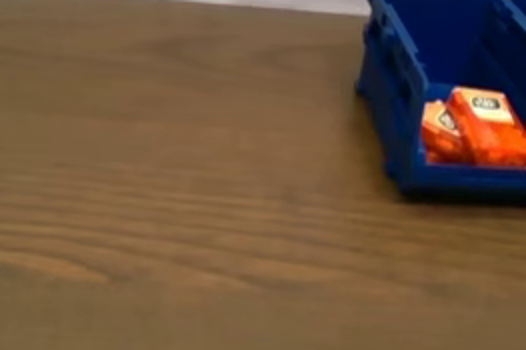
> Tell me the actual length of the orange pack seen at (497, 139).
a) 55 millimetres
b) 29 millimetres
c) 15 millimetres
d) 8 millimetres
a) 55 millimetres
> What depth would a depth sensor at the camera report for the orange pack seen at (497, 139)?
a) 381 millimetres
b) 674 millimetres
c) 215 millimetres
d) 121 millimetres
a) 381 millimetres
